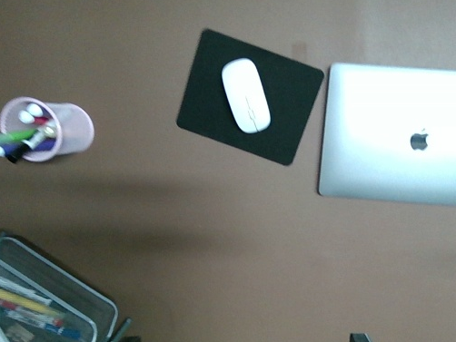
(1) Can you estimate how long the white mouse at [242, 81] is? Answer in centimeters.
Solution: Around 11.3 centimeters long.
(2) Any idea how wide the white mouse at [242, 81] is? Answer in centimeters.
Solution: It's about 5.7 centimeters across.
